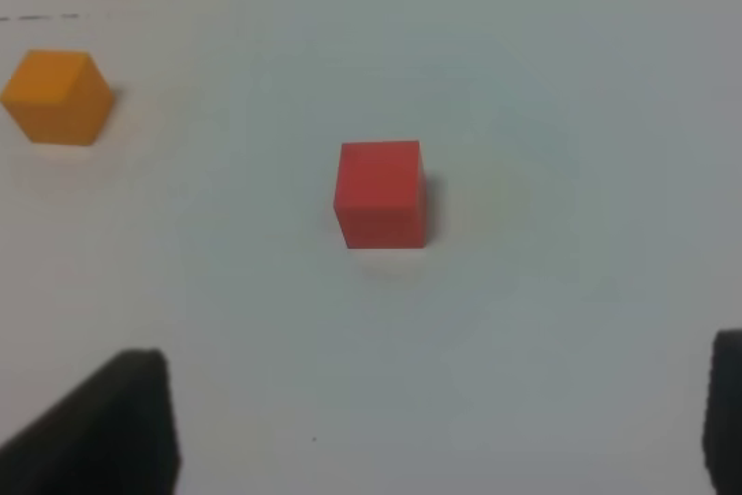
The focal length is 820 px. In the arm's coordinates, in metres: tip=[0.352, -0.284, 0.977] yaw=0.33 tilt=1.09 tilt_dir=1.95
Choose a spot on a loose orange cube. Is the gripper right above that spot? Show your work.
Loose orange cube: at (56, 96)
Where the gripper would land: below the image
Error right in the image ≈ -0.217 m
Error up in the image ≈ 0.282 m
Image right, in the arm's axes = (cos(yaw), sin(yaw)) = (cos(0.33), sin(0.33)) = (0.946, 0.324)
Image up, in the arm's axes = (-sin(yaw), cos(yaw)) = (-0.324, 0.946)
Move = error right × image right + error up × image up = -0.217 × (0.946, 0.324) + 0.282 × (-0.324, 0.946) = (-0.297, 0.196) m
New position = tip + move = (0.352, -0.284) + (-0.297, 0.196) = (0.055, -0.088) m
Distance to move = √((-0.297)² + 0.196²) = 0.356 m
Lined up (within 0.02 m)? 0.356 ≥ 0.02, so no
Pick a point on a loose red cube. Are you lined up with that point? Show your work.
Loose red cube: at (380, 194)
Where the gripper would land: below the image
Error right in the image ≈ -0.033 m
Error up in the image ≈ 0.191 m
Image right, in the arm's axes = (cos(yaw), sin(yaw)) = (cos(0.33), sin(0.33)) = (0.946, 0.324)
Image up, in the arm's axes = (-sin(yaw), cos(yaw)) = (-0.324, 0.946)
Move = error right × image right + error up × image up = -0.033 × (0.946, 0.324) + 0.191 × (-0.324, 0.946) = (-0.093, 0.170) m
New position = tip + move = (0.352, -0.284) + (-0.093, 0.170) = (0.259, -0.114) m
Distance to move = √((-0.093)² + 0.170²) = 0.194 m
Lined up (within 0.02 m)? 0.194 ≥ 0.02, so no
